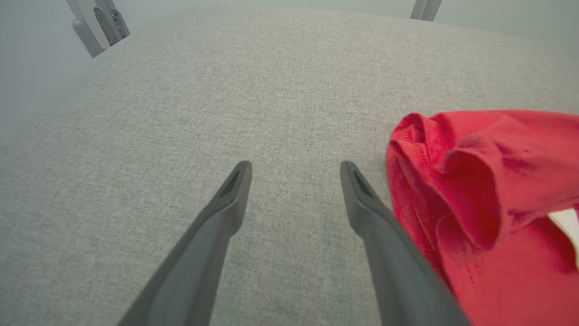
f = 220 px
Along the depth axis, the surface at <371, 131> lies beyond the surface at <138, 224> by 1.5 inches.
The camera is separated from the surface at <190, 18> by 13.3 inches.
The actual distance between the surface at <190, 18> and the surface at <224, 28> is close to 3.5 inches.
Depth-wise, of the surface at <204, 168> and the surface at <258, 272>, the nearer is the surface at <258, 272>.
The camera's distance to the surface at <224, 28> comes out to 11.7 inches.
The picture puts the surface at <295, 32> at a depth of 11.1 inches.
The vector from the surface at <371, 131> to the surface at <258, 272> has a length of 5.0 inches.
